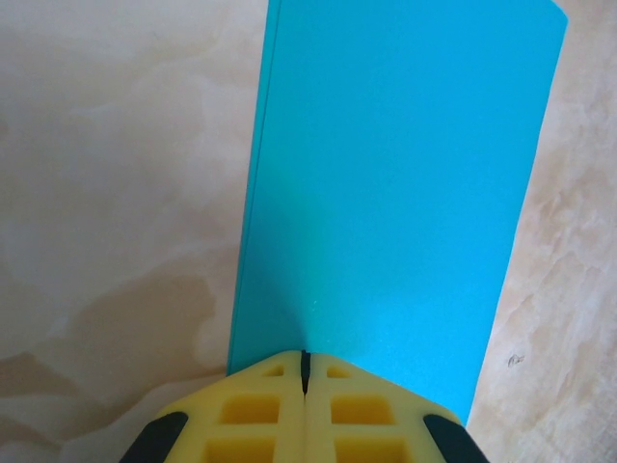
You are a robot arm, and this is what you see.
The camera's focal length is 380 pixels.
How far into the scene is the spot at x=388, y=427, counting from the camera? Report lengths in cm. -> 6.0
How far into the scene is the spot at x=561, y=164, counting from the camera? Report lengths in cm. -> 14.5
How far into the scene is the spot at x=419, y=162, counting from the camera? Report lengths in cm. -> 10.0
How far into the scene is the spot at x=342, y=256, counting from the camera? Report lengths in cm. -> 9.3
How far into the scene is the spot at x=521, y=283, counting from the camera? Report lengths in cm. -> 15.1
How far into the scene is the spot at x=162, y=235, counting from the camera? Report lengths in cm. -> 6.8
